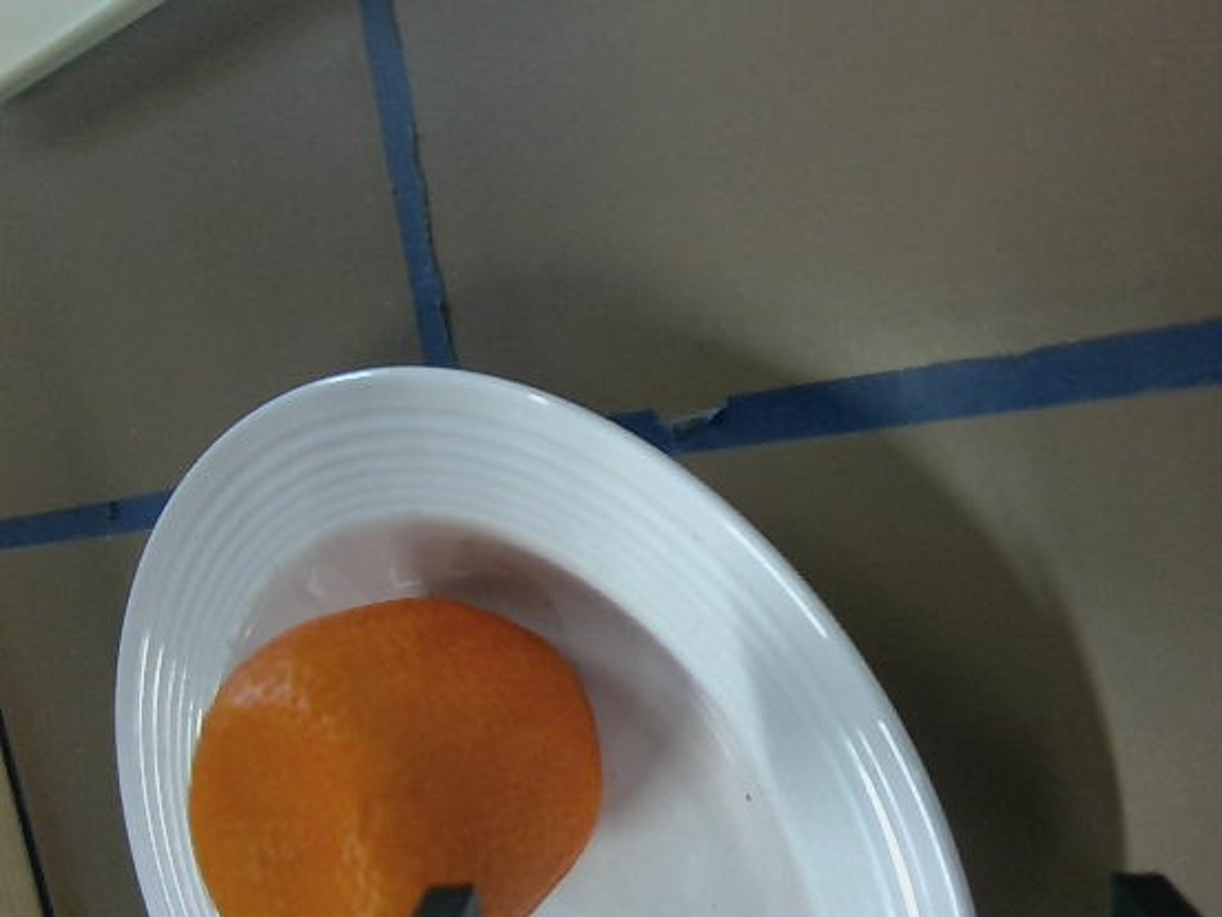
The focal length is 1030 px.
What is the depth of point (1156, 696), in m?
0.17
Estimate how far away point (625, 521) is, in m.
0.18
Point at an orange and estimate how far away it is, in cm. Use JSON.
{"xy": [395, 751], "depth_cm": 17.5}
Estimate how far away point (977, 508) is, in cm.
18.0
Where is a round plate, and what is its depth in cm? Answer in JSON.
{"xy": [764, 898], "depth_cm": 20.4}
